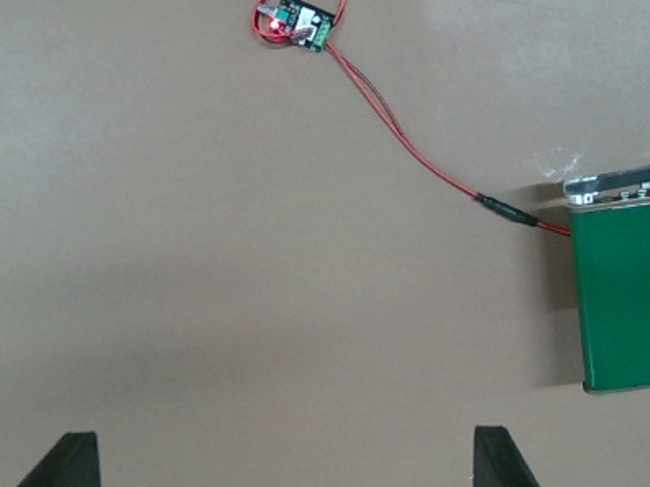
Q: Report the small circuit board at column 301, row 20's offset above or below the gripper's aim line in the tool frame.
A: 18.5 centimetres up
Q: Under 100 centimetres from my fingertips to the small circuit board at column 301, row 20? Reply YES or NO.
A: YES
